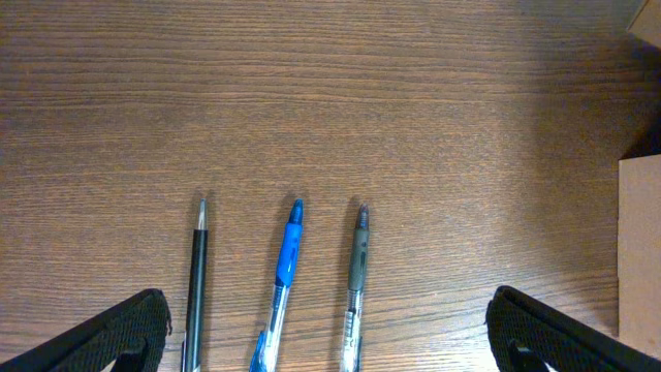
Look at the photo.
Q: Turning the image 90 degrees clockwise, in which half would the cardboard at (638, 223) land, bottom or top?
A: bottom
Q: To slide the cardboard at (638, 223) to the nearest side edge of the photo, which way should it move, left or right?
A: right
